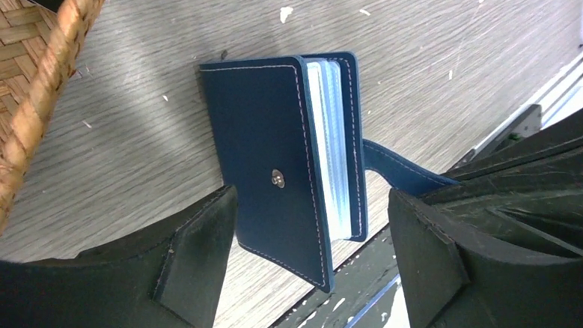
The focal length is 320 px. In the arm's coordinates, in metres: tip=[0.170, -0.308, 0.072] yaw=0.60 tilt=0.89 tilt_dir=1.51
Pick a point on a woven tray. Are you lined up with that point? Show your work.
Woven tray: at (43, 75)
Spot straight below the gripper: (251, 169)
Gap right in the picture ~ -0.088 m
Gap up in the picture ~ 0.052 m
Picture right, in the arm's axes = (cos(yaw), sin(yaw)) = (cos(0.60), sin(0.60)) = (0.825, 0.565)
Picture up, in the arm's axes = (-sin(yaw), cos(yaw)) = (-0.565, 0.825)
Move = gap right * picture right + gap up * picture up = -0.088 * (0.825, 0.565) + 0.052 * (-0.565, 0.825) = (-0.102, -0.007) m
Goal = tip + move = (0.170, -0.308) + (-0.102, -0.007) = (0.068, -0.315) m
Distance to move = sqrt((-0.102)**2 + (-0.007)**2) = 0.102 m
Lined up (within 0.02 m)? 0.102 >= 0.02, so no
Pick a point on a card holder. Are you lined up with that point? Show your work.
Card holder: at (257, 90)
Spot straight below the gripper: (251, 169)
Gap right in the picture ~ -0.020 m
Gap up in the picture ~ 0.047 m
Picture right, in the arm's axes = (cos(yaw), sin(yaw)) = (cos(0.60), sin(0.60)) = (0.825, 0.565)
Picture up, in the arm's axes = (-sin(yaw), cos(yaw)) = (-0.565, 0.825)
Move = gap right * picture right + gap up * picture up = -0.020 * (0.825, 0.565) + 0.047 * (-0.565, 0.825) = (-0.043, 0.027) m
Goal = tip + move = (0.170, -0.308) + (-0.043, 0.027) = (0.127, -0.281) m
Distance to move = sqrt((-0.043)**2 + 0.027**2) = 0.051 m
Lined up (within 0.02 m)? 0.051 >= 0.02, so no
